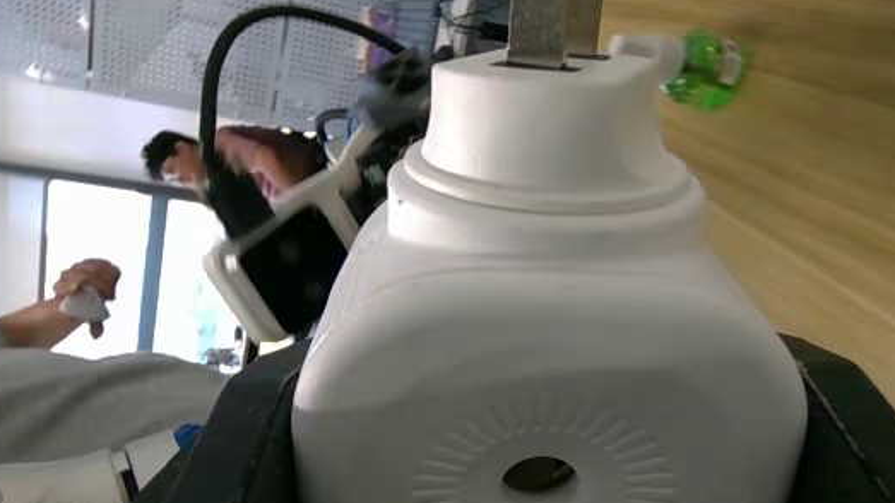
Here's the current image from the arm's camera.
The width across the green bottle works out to three centimetres.
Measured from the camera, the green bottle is thirty-nine centimetres away.
